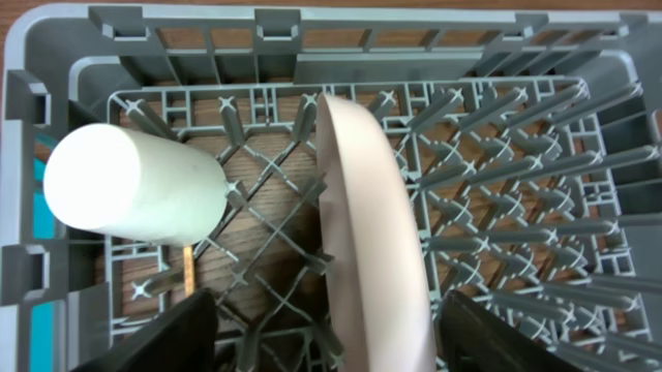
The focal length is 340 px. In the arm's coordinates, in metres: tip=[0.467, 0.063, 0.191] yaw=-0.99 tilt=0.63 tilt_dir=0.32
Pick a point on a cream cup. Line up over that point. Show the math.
Cream cup: at (136, 186)
Going straight down, the gripper lands at: (285, 266)
Gap right in the image: about -0.085 m
Gap up in the image: about 0.047 m
Image right, in the arm's axes = (cos(yaw), sin(yaw)) = (cos(-0.99), sin(-0.99)) = (0.549, -0.836)
Image up, in the arm's axes = (-sin(yaw), cos(yaw)) = (0.836, 0.549)
Move = gap right * image right + gap up * image up = -0.085 * (0.549, -0.836) + 0.047 * (0.836, 0.549) = (-0.007, 0.097) m
Target = tip + move = (0.467, 0.063) + (-0.007, 0.097) = (0.460, 0.160) m
Distance to move = sqrt((-0.007)^2 + 0.097^2) = 0.097 m
Lined up before moving (within 0.02 m)? 0.097 >= 0.02, so no
